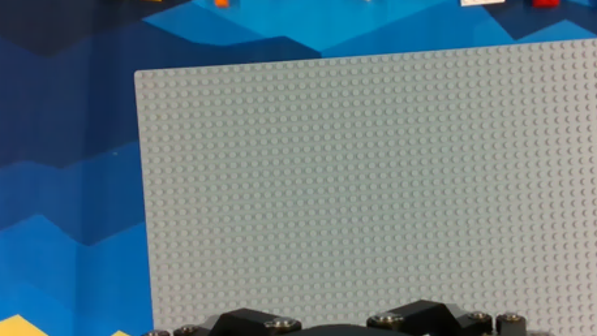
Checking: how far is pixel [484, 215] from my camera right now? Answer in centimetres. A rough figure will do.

44 cm.

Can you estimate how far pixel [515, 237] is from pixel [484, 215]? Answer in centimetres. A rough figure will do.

3 cm.

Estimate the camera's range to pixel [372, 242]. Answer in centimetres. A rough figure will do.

45 cm.

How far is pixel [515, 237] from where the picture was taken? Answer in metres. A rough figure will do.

0.44 m.

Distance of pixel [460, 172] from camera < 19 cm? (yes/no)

No.

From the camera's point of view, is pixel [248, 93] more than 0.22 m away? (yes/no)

Yes.

